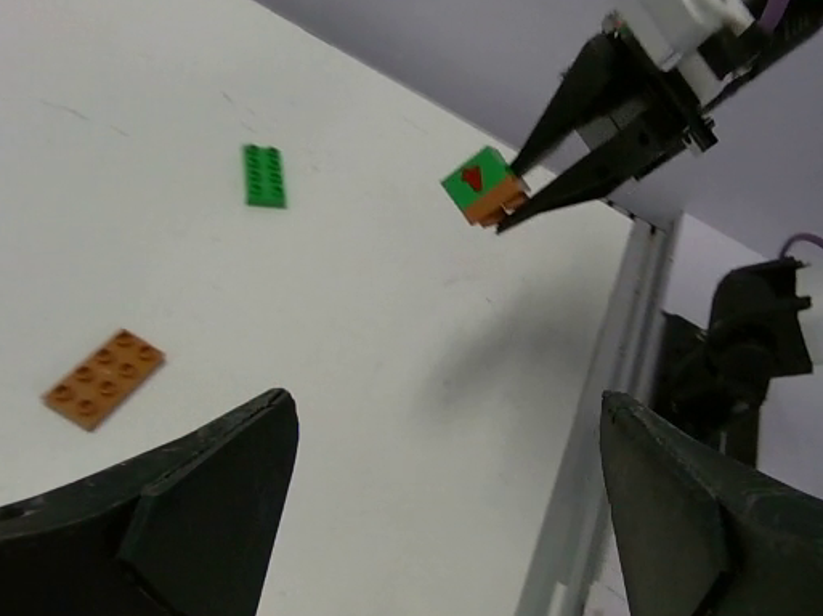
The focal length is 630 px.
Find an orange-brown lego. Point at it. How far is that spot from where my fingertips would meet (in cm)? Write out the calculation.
Where the fingertips would meet: at (444, 406), depth ≈ 14.9 cm
Orange-brown lego: at (106, 379), depth ≈ 37.5 cm
Ahead = object depth − fingertip depth = 37.5 − 14.9 = 22.6 cm
Right of the fingertips ≈ -21.1 cm
Down from the fingertips ≈ 1.0 cm
Total distance = √(ahead² + right² + down²) = √(22.6² + (-21.1)² + 1.0²) = 30.9 cm
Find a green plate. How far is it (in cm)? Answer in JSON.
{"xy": [263, 175], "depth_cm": 52.3}
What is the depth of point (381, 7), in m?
0.704
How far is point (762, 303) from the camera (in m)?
0.440
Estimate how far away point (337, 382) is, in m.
0.447
